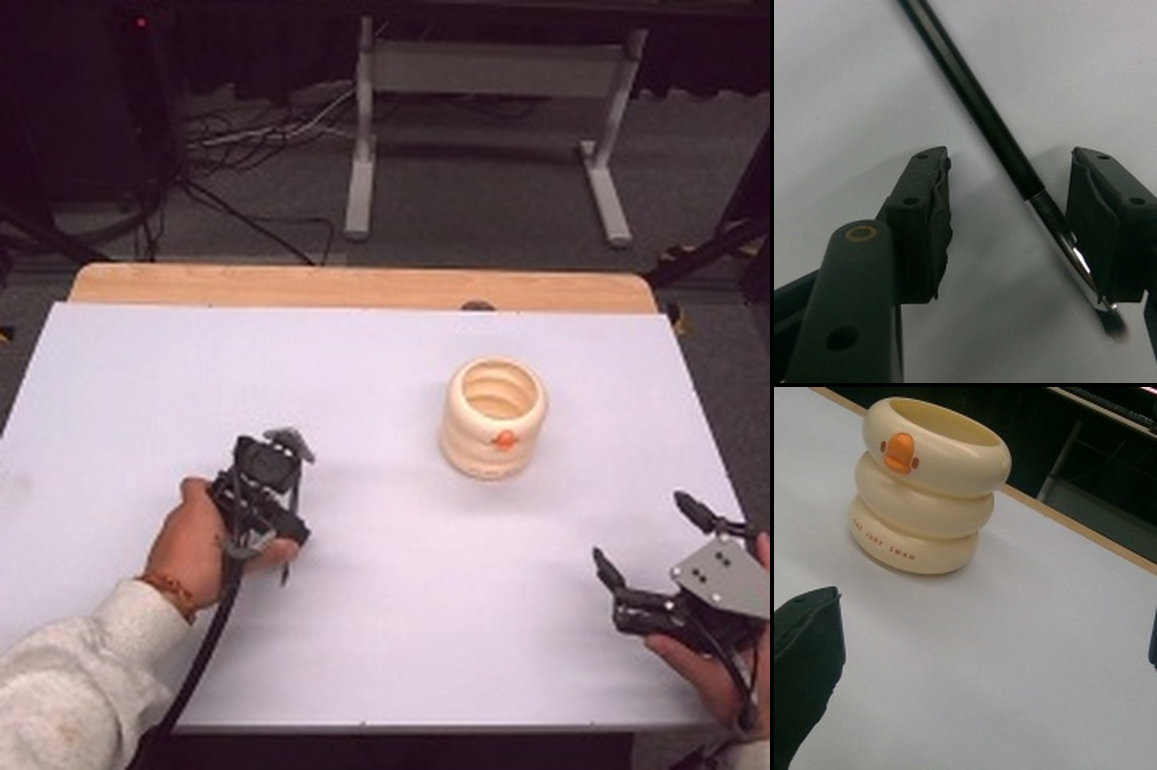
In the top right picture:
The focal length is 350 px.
[INFO] the black pen at (1000, 139) depth estimate: 10.5 centimetres
[INFO] distance camera to point (930, 95): 10.6 centimetres
[INFO] point (984, 113) depth (from camera): 10.5 centimetres
[INFO] distance from the black pen at (1000, 139) to point (1043, 307): 5.5 centimetres
